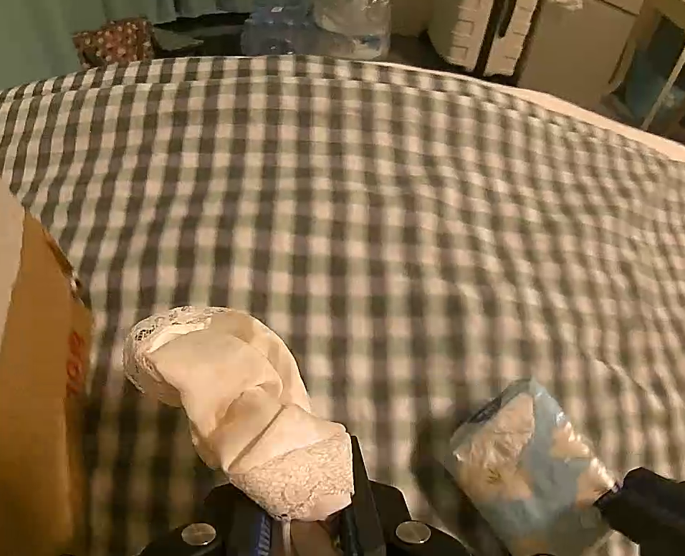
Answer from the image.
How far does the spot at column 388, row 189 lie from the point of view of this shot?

0.234 m

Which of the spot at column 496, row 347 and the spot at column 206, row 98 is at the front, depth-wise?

the spot at column 496, row 347

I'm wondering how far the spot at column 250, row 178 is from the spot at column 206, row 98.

0.068 m

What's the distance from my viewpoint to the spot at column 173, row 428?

0.161 m

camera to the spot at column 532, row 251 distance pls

0.231 m

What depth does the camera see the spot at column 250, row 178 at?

0.227 m

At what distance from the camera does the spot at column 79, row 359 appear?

0.157 m

